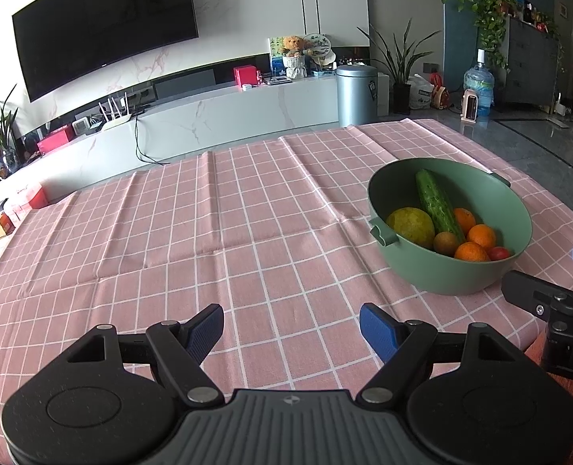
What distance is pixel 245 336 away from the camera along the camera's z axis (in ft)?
0.908

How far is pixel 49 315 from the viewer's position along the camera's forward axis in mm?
307

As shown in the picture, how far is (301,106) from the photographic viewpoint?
1.742 m

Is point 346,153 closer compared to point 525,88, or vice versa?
point 346,153

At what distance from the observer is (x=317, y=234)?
38.2cm

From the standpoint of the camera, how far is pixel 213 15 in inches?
56.97

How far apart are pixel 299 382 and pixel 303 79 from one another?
1.825 metres

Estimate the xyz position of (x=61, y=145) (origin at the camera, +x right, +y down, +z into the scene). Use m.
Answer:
(-1.501, -0.588, 1.502)

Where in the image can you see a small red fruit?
(499, 253)

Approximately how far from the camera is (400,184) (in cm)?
35.3

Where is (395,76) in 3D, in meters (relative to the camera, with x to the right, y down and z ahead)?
(0.791, -1.144, 1.848)

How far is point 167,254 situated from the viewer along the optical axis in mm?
382

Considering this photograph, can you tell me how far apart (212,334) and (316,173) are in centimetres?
42.2

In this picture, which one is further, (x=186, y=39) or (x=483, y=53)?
(x=483, y=53)

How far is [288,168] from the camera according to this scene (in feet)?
1.747

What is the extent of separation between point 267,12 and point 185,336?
6.690ft

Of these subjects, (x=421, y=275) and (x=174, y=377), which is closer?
(x=174, y=377)

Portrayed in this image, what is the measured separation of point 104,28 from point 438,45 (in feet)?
8.169
